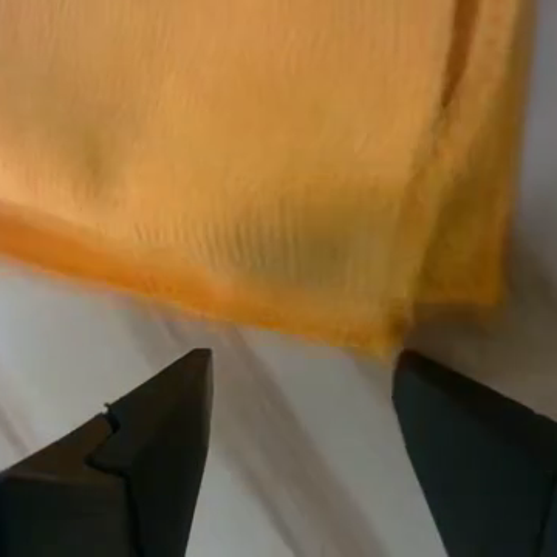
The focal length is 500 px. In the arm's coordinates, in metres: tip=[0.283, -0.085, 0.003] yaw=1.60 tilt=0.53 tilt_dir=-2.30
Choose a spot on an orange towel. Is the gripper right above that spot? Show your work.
Orange towel: pixel (235, 157)
Spot straight below the gripper: (308, 369)
Offset right in the picture ~ -0.014 m
Offset up in the picture ~ 0.047 m
Picture right, in the arm's axes = (cos(yaw), sin(yaw)) = (cos(1.60), sin(1.60)) = (-0.029, 1.000)
Picture up, in the arm's axes = (-sin(yaw), cos(yaw)) = (-1.000, -0.029)
Move = offset right * picture right + offset up * picture up = -0.014 * (-0.029, 1.000) + 0.047 * (-1.000, -0.029) = (-0.047, -0.015) m
New position = tip + move = (0.283, -0.085) + (-0.047, -0.015) = (0.236, -0.100) m
Distance to move = sqrt((-0.047)**2 + (-0.015)**2) = 0.049 m
Lined up (within 0.02 m)? 0.049 >= 0.02, so no
